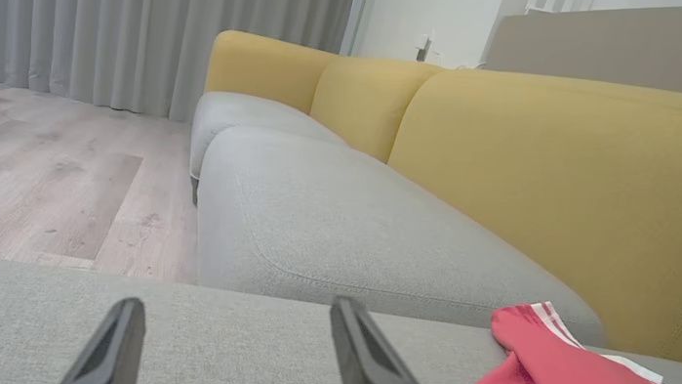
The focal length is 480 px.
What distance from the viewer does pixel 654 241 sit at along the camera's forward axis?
2.624 feet

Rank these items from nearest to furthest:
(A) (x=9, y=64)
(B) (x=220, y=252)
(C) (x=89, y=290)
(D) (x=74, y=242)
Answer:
(C) (x=89, y=290)
(B) (x=220, y=252)
(D) (x=74, y=242)
(A) (x=9, y=64)

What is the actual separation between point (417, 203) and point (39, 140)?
1.839m

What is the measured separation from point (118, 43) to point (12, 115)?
114.6 centimetres

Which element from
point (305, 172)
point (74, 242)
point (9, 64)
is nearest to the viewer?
point (305, 172)

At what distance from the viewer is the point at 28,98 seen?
288.7cm

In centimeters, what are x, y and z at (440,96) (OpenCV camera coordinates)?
(27.8, -27.0, 155.1)

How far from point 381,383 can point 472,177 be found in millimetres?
1231

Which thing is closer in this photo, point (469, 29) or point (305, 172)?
point (305, 172)

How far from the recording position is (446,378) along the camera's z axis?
1.147 feet

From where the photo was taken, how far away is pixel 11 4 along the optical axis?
302.7cm

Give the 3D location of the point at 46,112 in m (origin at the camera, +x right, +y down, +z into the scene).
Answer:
(-1.721, -0.495, 2.632)

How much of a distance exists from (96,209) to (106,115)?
1.803 metres

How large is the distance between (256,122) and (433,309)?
3.919ft

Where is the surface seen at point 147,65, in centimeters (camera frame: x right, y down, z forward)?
(-136.9, -91.1, 338.4)

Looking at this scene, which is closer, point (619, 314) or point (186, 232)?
point (619, 314)

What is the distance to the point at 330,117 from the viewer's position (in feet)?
8.044

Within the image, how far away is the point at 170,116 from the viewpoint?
351.7cm

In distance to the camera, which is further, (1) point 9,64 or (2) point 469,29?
(1) point 9,64

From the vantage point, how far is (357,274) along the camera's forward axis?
2.046 ft

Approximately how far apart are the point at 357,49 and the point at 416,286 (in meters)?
2.930

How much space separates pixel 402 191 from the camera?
114.0cm

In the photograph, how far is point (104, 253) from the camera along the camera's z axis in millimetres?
1169
